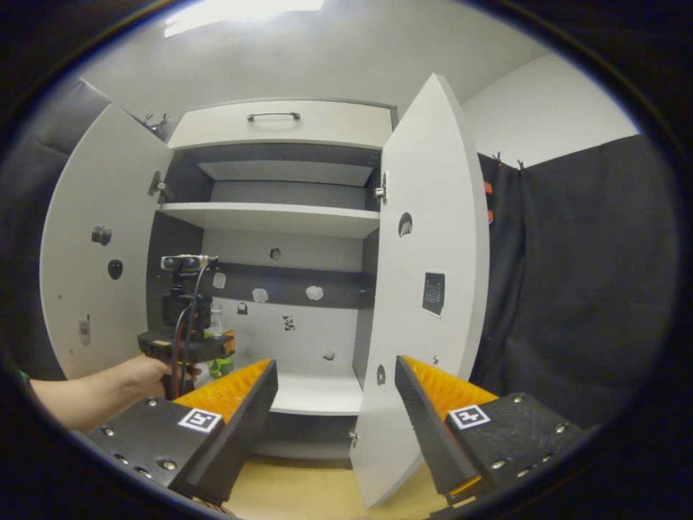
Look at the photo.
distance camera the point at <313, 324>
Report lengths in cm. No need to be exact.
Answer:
~67 centimetres
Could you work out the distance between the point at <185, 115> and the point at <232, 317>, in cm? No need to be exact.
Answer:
~68 centimetres
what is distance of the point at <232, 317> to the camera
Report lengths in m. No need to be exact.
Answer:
~0.64 metres
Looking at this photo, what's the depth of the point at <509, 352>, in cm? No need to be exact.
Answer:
~79 centimetres
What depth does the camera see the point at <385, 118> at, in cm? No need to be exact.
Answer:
~44 centimetres
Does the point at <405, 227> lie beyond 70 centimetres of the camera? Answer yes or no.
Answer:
No
